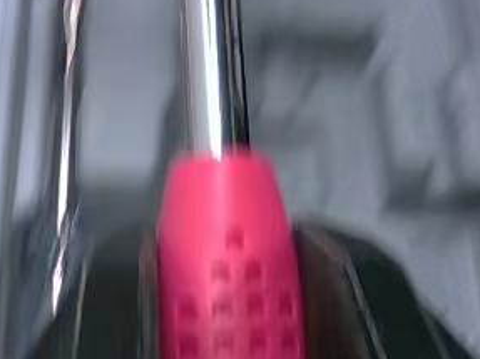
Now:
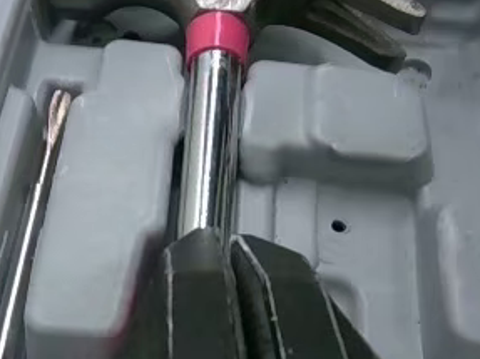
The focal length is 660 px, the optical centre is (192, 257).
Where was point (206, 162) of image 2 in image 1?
[212, 39]
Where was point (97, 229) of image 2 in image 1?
[130, 104]
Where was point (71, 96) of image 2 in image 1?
out of view
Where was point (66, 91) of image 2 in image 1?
out of view
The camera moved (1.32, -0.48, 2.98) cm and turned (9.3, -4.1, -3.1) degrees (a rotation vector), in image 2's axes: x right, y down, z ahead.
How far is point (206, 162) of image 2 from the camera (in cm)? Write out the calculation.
Match in image 1: (212, 39)
Lens distortion: small
With the camera's turn undone = (212, 39) rotated by (-9.3, 4.1, 3.1) degrees = (266, 154)
Disparity in x = 266 - 206 = 60 px
Pixels from centre = 266 - 192 = 74 px
Depth = (focal length · move right - pixels from centre · move ahead) / disparity = (660 · 1.32 - 74 · 2.98) / 60 = (871.2 - 220.52) / 60 = 650.68 / 60 = 10.8 cm
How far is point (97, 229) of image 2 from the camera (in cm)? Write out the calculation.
Match in image 1: (130, 104)
Lens distortion: small
With the camera's turn undone = (130, 104) rotated by (-9.3, 4.1, 3.1) degrees = (184, 212)
Disparity in x = 184 - 97 = 87 px
Pixels from centre = 184 - 192 = -8 px
Depth = (focal length · move right - pixels from centre · move ahead) / disparity = (660 · 1.32 - (-8) · 2.98) / 87 = (871.2 - (-23.84)) / 87 = 895.04 / 87 = 10.3 cm
